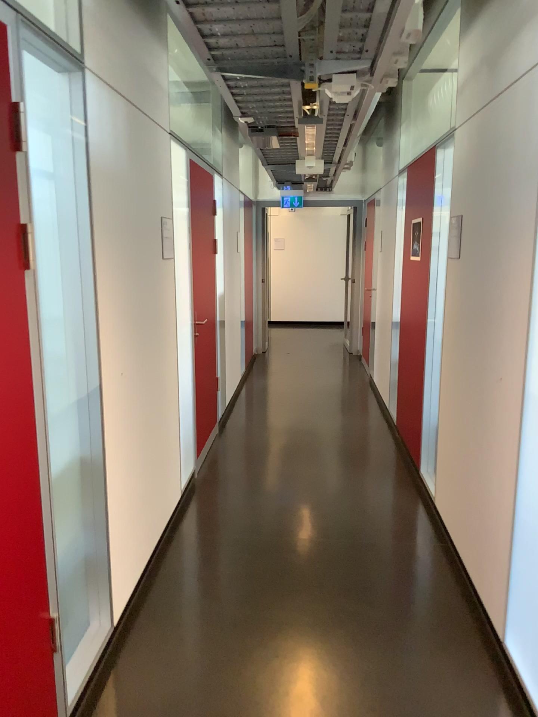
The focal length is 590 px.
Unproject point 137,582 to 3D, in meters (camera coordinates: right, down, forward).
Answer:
(-0.61, 1.08, 2.76)

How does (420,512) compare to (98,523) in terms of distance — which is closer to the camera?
(98,523)

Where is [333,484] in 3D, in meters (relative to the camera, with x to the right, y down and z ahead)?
(0.44, 0.89, 3.96)

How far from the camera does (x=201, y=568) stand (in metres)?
2.92

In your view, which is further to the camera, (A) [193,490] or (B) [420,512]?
(A) [193,490]

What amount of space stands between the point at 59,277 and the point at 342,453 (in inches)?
116

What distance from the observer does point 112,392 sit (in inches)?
90.9

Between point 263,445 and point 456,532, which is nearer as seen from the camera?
point 456,532

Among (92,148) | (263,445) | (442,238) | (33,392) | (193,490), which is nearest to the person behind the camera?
(33,392)

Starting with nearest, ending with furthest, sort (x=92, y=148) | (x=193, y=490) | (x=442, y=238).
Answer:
1. (x=92, y=148)
2. (x=442, y=238)
3. (x=193, y=490)

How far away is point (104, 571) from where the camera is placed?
231 centimetres

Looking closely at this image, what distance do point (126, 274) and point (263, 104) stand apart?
54.6 inches

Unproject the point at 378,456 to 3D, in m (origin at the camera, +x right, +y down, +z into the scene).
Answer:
(0.83, 0.80, 4.49)

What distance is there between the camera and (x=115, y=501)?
7.69ft

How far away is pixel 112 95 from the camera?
7.32 feet

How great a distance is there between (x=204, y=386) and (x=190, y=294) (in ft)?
2.59

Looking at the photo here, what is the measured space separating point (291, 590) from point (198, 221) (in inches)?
97.6

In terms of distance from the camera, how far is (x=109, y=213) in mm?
2238

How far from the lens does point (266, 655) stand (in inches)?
90.5

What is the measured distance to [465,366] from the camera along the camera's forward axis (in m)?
2.82

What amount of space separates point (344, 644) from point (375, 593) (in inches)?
15.6

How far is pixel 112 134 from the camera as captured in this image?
2221 millimetres

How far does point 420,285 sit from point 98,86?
264cm
